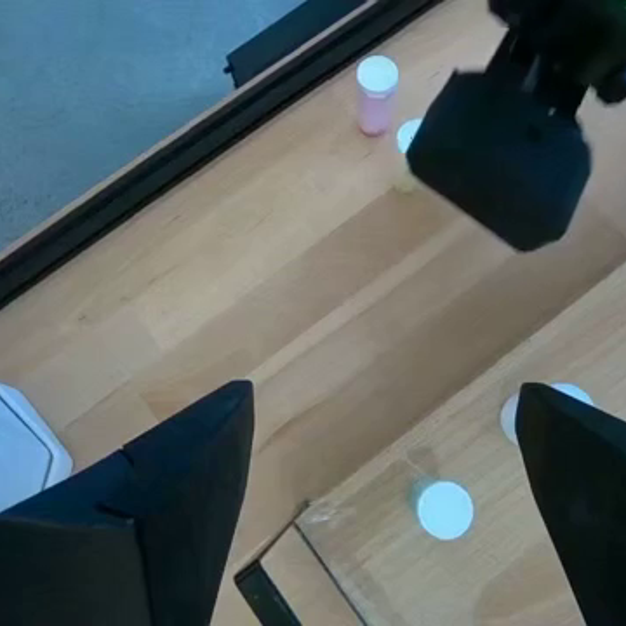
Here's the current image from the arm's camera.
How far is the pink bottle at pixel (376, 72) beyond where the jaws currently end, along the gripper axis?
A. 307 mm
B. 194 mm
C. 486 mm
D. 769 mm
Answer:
A
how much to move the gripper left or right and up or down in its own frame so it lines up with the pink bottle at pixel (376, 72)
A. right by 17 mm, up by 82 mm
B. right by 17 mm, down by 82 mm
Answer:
A
